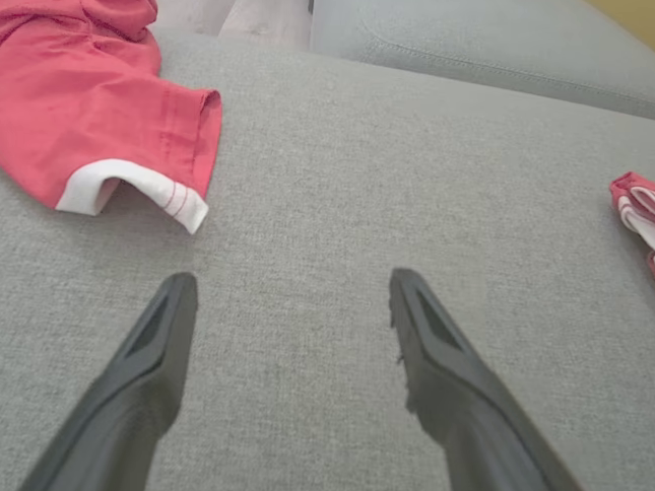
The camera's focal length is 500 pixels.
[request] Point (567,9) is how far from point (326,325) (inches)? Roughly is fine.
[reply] 36 inches
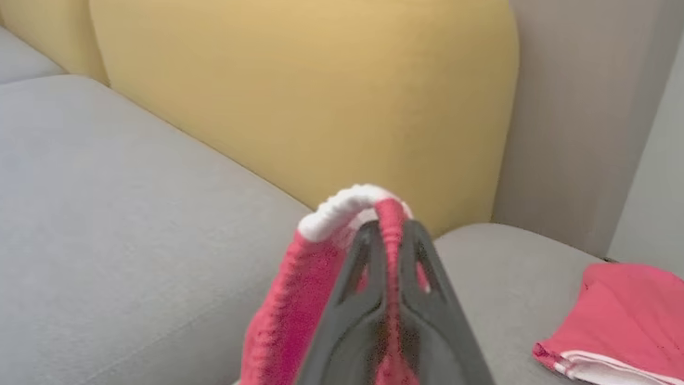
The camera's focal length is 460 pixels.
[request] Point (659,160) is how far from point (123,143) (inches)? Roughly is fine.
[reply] 43 inches
